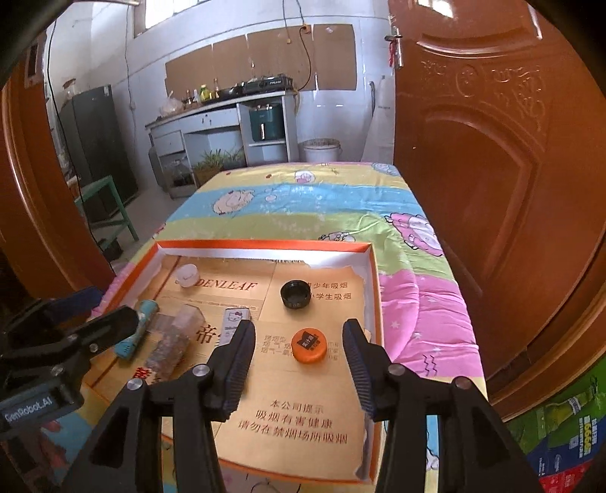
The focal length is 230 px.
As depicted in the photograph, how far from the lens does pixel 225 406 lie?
0.064 metres

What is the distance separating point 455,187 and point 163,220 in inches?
73.52

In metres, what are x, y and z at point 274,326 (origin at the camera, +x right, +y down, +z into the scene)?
(-0.025, 0.059, 0.215)

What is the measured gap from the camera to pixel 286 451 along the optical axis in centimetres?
12.2

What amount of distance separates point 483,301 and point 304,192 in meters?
0.531

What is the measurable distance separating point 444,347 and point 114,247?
1825 mm

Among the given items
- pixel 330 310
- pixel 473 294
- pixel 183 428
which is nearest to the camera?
pixel 183 428

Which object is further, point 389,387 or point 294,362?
point 294,362

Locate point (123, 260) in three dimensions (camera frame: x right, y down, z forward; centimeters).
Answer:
(-122.0, -2.8, 125.6)

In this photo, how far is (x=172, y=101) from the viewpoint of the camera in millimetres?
1364

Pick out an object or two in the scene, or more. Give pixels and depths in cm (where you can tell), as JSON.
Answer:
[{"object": "brown door", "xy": [492, 151]}, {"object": "black cap", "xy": [296, 294], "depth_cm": 23.0}, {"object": "kitchen counter", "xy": [227, 110], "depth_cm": 130.5}, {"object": "orange cap", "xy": [310, 345], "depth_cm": 18.3}, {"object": "green stool", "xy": [120, 203], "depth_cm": 120.8}, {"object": "colourful cartoon cloth", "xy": [303, 197], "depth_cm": 41.3}]

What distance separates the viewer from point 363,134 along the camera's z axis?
1.740m

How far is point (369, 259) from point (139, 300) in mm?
292

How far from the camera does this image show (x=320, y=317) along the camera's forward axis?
0.219 m

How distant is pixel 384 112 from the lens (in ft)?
3.670

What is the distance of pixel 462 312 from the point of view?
20.3 centimetres

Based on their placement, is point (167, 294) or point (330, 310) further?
point (167, 294)

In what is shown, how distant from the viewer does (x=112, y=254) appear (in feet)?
4.091
